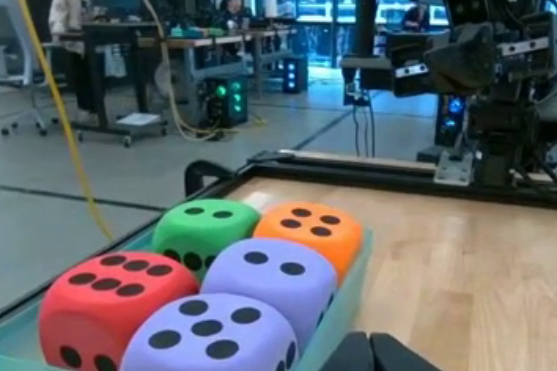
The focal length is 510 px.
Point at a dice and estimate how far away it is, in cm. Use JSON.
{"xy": [213, 349], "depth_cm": 26.3}
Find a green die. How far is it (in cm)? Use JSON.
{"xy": [202, 225], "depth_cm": 40.0}
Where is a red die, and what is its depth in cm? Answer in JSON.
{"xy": [104, 296], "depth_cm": 30.3}
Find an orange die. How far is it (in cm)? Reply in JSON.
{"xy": [313, 225], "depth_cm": 40.7}
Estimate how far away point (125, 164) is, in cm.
372.2
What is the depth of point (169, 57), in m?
4.228
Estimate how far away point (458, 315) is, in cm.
44.6
